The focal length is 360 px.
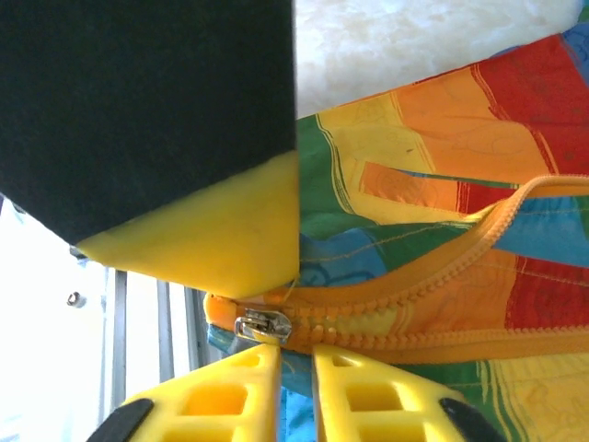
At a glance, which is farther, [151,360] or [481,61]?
[481,61]

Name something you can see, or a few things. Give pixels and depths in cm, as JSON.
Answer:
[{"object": "zipper slider", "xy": [262, 326], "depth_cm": 8.8}, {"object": "orange zipper", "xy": [414, 343], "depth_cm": 10.2}]

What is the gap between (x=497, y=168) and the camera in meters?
0.207

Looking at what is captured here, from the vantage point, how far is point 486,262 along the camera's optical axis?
11.7cm

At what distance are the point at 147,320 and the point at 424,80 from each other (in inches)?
9.62

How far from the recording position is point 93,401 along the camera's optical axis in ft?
0.661

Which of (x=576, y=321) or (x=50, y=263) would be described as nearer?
(x=576, y=321)

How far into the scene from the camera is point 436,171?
0.214 metres

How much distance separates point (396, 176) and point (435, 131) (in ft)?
0.144

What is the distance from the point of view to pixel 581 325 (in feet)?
0.406

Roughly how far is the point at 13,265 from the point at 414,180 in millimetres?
287

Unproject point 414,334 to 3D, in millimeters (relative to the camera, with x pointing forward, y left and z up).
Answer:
(102, -34, -31)

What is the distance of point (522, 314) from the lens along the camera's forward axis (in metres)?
0.120

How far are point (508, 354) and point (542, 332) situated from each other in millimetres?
16

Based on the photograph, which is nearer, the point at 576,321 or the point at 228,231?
the point at 228,231

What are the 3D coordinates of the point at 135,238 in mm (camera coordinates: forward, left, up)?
(51, 22, -2)

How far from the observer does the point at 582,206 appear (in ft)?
0.492

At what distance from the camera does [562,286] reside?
12.9 cm
